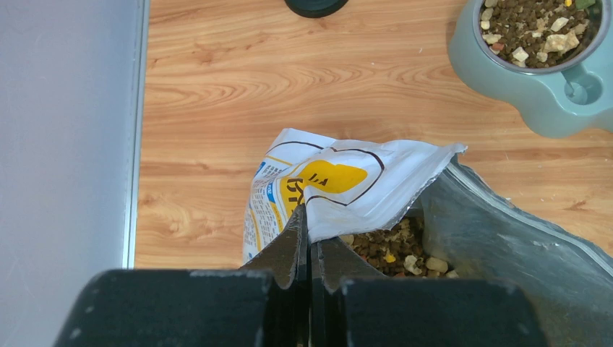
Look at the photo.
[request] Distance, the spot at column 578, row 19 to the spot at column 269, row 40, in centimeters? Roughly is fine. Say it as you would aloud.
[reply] thirty-seven centimetres
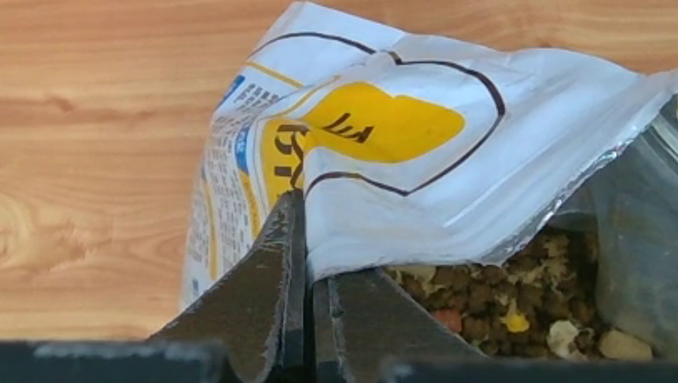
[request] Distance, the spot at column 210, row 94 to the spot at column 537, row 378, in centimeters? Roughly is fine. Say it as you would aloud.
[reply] forty-two centimetres
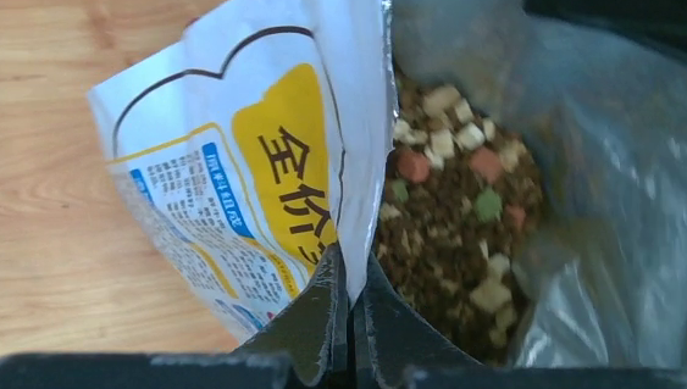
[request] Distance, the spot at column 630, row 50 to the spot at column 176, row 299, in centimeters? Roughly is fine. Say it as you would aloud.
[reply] thirty-four centimetres
